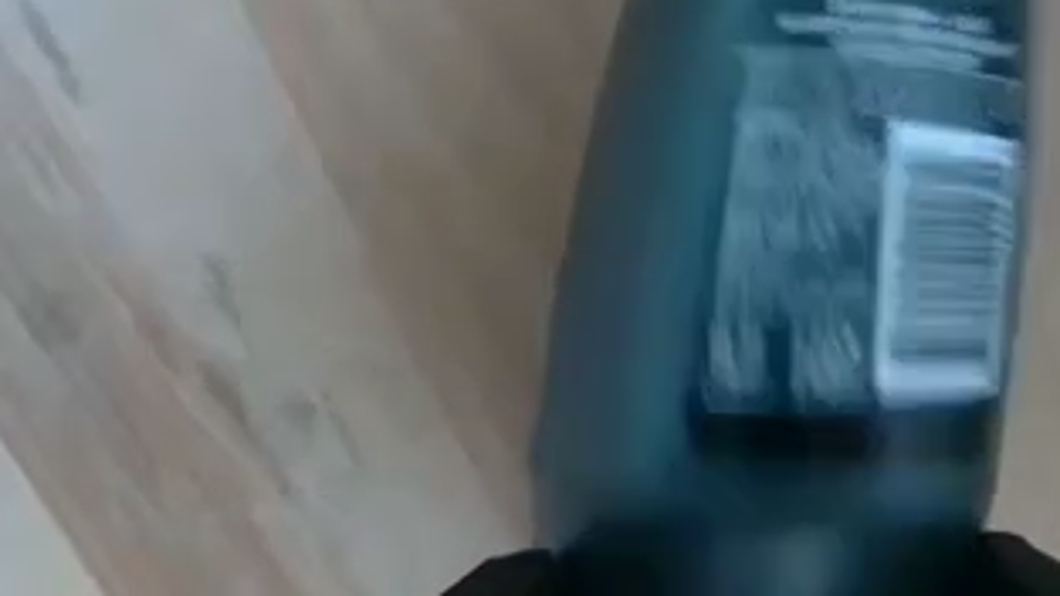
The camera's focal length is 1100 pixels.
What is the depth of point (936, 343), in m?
0.09
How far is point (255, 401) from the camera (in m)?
0.12
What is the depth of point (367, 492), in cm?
12.9
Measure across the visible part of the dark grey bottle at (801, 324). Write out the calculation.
True size ≈ 4.0 cm
Edges: (559, 288), (1011, 356)
Size in pixels = √((1011 - 559)² + (356 - 288)²) = 457 px
